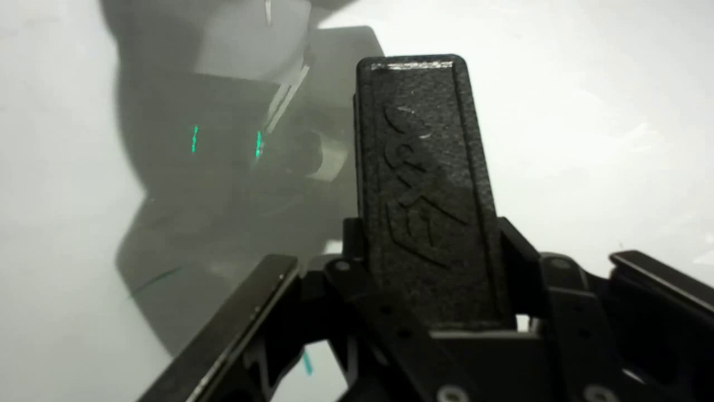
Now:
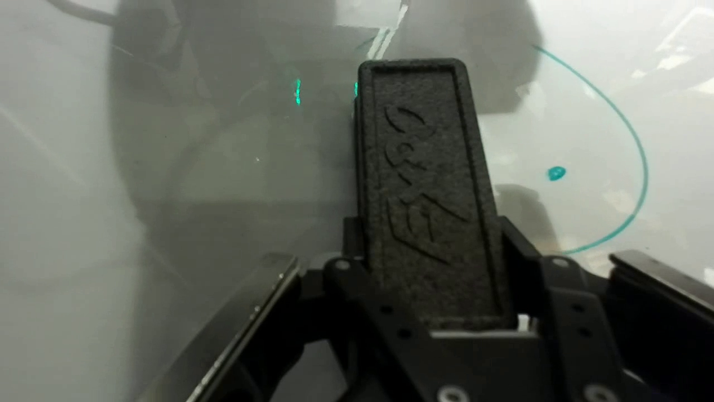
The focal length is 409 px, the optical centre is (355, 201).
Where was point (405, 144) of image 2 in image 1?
moved
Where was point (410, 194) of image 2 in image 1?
moved
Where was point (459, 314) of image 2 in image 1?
moved
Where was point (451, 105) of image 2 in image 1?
moved
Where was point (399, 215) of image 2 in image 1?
moved
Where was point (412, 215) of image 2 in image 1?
moved
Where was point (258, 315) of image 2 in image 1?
on the gripper
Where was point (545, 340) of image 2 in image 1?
on the gripper
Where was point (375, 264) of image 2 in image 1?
moved
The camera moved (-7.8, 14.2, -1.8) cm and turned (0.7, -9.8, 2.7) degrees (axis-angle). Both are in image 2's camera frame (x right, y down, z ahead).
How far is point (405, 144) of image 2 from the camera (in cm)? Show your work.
Same point in image 1: it moved, so can't triangulate
Estimated depth ≈ 16.2 cm
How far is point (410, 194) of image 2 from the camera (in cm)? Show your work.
Same point in image 1: it moved, so can't triangulate
Estimated depth ≈ 15.1 cm
